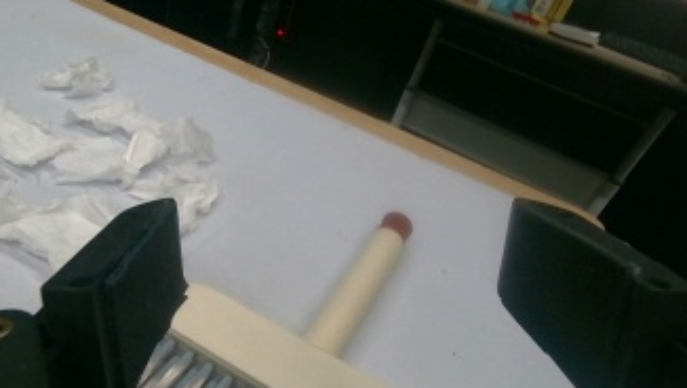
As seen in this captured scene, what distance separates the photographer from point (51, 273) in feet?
0.687

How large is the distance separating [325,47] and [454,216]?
1656 mm

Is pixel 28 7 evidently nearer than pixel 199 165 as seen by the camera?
No

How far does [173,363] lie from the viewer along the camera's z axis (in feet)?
0.629

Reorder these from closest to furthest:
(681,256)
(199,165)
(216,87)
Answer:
1. (199,165)
2. (216,87)
3. (681,256)

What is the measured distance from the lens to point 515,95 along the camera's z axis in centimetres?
162.3

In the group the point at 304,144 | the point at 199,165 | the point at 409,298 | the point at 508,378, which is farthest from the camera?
the point at 304,144

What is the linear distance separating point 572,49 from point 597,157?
68.5 centimetres

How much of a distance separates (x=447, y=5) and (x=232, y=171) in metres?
0.914

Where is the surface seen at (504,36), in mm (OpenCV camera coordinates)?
(362, -355, 1085)

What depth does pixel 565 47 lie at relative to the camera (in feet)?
3.488

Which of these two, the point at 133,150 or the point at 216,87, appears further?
the point at 216,87

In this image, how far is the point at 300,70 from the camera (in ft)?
6.647

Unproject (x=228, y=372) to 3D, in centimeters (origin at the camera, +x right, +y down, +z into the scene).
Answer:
(-5.1, 7.9, 19.5)

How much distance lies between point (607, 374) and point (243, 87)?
45.5 centimetres

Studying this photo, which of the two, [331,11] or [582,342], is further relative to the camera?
[331,11]

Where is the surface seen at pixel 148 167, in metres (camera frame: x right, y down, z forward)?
(-0.136, -0.018, 0.309)

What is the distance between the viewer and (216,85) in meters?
0.462

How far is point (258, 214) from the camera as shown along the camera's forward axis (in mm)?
306

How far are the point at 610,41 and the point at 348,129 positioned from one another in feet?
3.234

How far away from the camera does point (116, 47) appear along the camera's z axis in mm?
466

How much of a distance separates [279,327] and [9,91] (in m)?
0.291

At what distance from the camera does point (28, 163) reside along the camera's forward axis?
27.0 cm
